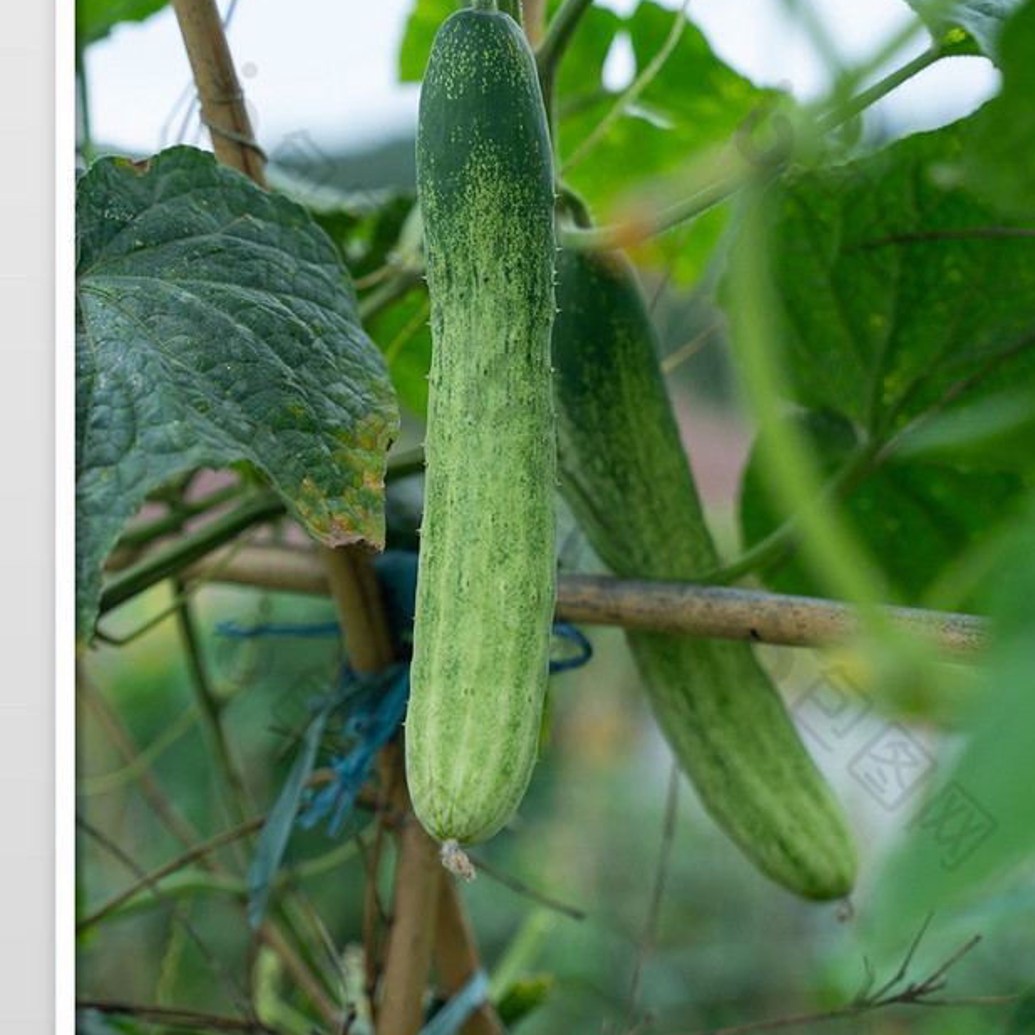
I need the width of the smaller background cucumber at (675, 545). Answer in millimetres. roughly 31mm
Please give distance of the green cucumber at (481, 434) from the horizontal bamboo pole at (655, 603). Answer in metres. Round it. 0.10m or so.
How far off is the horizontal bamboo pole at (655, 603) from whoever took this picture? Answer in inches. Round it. Close to 22in.
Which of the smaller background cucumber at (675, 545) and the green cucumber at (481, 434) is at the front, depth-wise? Going with the green cucumber.
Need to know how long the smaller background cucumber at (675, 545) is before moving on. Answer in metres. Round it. Approximately 0.19m.
